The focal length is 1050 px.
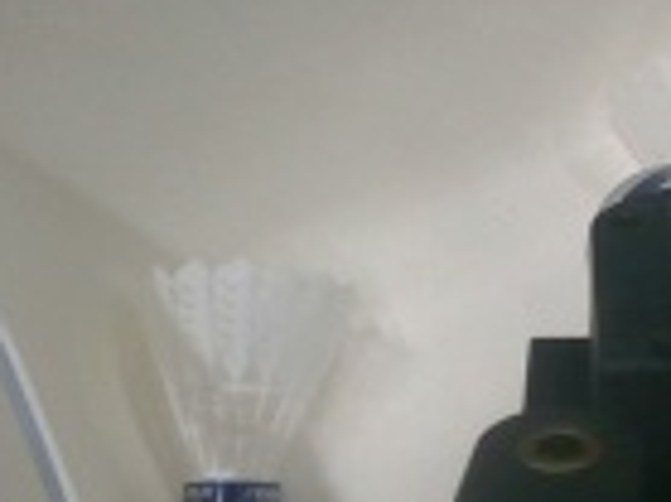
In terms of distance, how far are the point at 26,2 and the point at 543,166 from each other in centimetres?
18.2

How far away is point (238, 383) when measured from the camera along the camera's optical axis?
0.294 m

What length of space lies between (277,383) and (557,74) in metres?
0.145

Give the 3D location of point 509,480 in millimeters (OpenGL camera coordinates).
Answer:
(12, -15, -69)

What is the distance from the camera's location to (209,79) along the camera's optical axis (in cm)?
29.8

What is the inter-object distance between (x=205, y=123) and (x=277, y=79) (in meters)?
0.023

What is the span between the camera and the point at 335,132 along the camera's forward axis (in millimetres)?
331

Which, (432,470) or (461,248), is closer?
(432,470)

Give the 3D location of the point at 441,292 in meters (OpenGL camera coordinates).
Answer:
(0.036, -0.014, -0.350)

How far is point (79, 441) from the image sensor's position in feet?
0.844

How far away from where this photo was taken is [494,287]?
1.141 ft

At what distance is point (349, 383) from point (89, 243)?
0.087 meters

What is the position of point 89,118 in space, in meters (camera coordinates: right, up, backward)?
(-0.061, 0.034, -0.289)

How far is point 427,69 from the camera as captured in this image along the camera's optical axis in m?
0.329

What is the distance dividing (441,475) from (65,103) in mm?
145

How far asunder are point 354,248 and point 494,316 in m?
0.053

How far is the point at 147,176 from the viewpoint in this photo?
0.312 m

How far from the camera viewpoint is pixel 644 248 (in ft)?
0.333

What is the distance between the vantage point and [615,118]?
1.214ft
